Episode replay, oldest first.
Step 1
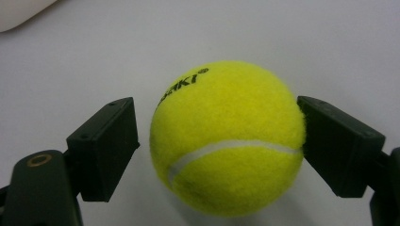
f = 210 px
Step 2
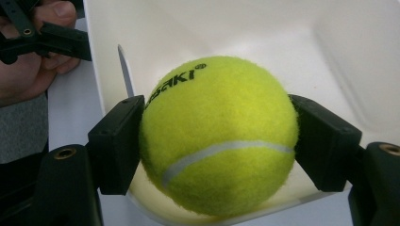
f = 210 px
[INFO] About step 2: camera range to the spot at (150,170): 8 centimetres.
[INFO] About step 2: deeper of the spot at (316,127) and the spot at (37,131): The spot at (37,131).
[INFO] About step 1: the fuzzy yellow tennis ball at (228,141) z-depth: 7 centimetres.
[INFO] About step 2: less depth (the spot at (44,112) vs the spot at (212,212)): The spot at (212,212).
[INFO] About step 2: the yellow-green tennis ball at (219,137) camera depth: 7 centimetres.
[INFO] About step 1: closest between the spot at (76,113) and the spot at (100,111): The spot at (100,111).
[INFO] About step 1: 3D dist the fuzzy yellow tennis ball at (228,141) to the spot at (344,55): 13 centimetres.
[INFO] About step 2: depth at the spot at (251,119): 7 centimetres.
